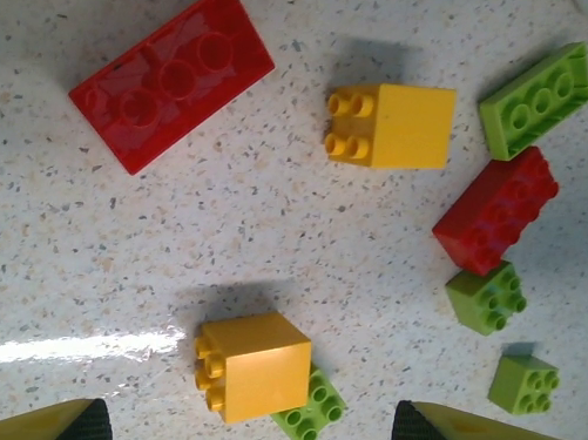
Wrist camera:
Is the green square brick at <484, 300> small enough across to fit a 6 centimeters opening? Yep.
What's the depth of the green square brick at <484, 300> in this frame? Around 24 centimeters.
